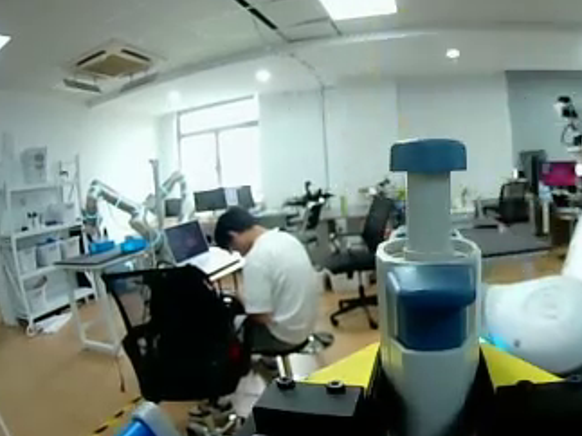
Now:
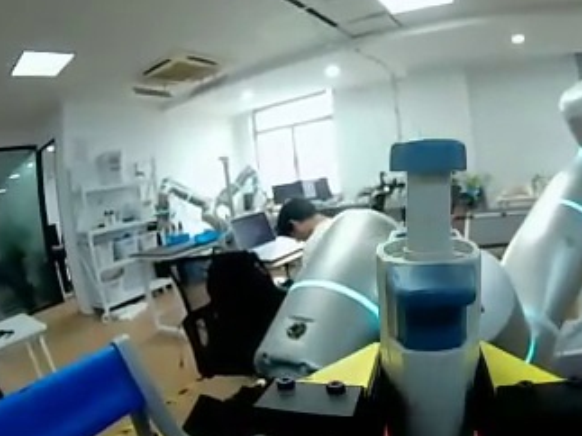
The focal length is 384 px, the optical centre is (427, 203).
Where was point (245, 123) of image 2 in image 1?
[170, 125]
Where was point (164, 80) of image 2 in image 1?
[95, 73]
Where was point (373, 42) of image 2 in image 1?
[309, 48]
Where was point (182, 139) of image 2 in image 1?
[107, 138]
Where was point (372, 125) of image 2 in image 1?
[297, 133]
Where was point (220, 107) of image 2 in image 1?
[147, 106]
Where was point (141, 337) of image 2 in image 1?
[67, 353]
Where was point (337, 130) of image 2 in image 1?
[262, 137]
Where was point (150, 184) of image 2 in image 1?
[73, 185]
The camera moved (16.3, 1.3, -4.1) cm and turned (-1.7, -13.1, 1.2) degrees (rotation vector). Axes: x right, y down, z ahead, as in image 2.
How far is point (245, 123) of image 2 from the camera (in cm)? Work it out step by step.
Match in image 1: (170, 125)
Lens distortion: too large to triangulate
Depth ≈ 562.7 cm
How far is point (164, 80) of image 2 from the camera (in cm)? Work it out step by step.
Match in image 1: (95, 73)
Lens distortion: too large to triangulate
Depth ≈ 349.3 cm
